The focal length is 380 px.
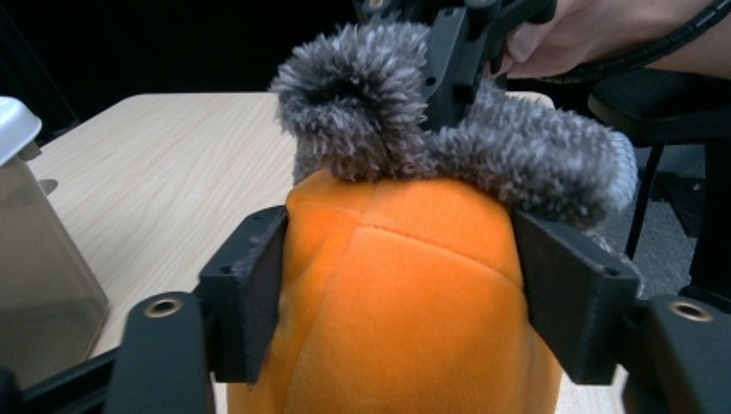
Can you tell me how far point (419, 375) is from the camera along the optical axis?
82 mm

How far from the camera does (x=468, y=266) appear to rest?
0.294 feet

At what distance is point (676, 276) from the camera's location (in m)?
1.004

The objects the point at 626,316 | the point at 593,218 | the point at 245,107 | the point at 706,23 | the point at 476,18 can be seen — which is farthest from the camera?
the point at 245,107

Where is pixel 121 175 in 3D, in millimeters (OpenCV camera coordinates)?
(-253, -33, 385)

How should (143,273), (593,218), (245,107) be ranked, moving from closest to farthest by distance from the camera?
(593,218)
(143,273)
(245,107)

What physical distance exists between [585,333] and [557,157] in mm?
43

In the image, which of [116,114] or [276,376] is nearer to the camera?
[276,376]

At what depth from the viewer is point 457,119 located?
101mm

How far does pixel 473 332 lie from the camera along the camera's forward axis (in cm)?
8.8

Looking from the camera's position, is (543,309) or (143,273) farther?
(143,273)

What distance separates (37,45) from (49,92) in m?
0.158

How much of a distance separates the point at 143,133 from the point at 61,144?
105mm

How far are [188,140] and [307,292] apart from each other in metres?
0.412

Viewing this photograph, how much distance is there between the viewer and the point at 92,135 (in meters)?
0.473

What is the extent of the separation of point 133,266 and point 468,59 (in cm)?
27.9

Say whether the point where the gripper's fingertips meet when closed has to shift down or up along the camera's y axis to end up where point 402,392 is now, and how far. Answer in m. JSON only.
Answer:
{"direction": "down", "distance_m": 0.032}

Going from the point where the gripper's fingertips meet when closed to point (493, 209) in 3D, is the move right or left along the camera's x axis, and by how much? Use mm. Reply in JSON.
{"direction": "right", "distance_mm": 22}

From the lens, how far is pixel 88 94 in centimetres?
128.6

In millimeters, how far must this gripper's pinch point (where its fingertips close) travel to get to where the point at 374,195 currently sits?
20

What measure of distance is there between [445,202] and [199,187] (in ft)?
1.028

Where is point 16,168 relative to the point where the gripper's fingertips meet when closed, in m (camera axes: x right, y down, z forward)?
(-0.182, -0.027, 0.069)

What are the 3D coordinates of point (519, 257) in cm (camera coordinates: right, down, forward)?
(3.5, 1.1, 8.5)

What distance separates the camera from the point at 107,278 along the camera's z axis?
0.271 m

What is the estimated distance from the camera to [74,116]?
1307 mm

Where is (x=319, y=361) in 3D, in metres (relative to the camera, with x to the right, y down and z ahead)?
(-0.011, 0.036, 0.087)

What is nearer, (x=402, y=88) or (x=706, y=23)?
(x=402, y=88)
